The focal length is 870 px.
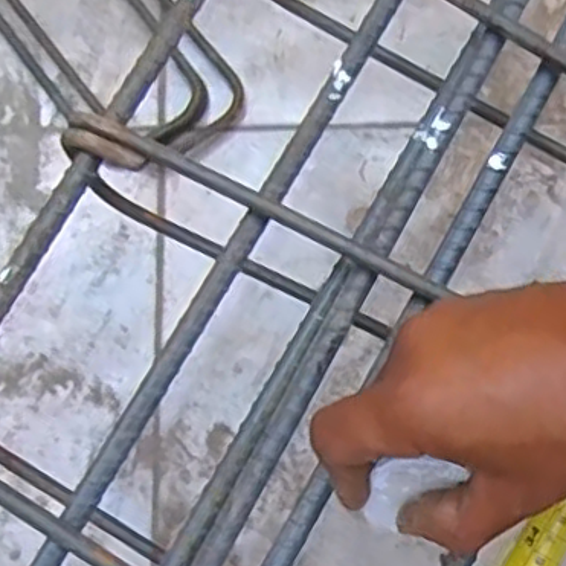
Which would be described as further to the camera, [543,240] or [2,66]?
[2,66]

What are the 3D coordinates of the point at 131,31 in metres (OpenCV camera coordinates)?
(-0.104, -0.175, 0.633)

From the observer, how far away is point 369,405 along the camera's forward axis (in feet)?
0.926

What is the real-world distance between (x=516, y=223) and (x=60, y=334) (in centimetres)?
30.8

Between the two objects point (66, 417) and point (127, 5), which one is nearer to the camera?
point (66, 417)

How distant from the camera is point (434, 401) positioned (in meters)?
0.264

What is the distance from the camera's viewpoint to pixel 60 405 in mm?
563

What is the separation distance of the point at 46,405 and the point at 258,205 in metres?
0.264

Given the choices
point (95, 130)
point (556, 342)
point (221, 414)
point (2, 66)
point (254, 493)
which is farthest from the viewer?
point (2, 66)

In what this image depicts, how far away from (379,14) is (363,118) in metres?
0.204

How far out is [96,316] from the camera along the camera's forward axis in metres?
0.579

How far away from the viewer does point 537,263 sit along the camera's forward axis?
0.566 metres

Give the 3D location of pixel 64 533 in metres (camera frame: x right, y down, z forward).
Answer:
(-0.084, 0.097, 0.339)

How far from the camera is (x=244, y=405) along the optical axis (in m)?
0.554

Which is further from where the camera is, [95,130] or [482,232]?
[482,232]

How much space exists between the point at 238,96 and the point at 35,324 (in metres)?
0.203

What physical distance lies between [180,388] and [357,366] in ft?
0.375

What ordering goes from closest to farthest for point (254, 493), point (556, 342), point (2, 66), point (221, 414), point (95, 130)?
1. point (556, 342)
2. point (254, 493)
3. point (95, 130)
4. point (221, 414)
5. point (2, 66)

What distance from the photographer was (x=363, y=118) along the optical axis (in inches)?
23.56

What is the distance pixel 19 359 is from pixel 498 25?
362 mm

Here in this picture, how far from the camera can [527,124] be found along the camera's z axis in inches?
14.88

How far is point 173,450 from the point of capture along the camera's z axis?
0.552 metres

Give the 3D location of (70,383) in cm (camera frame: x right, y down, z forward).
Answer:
(-13.5, 6.5, 56.7)
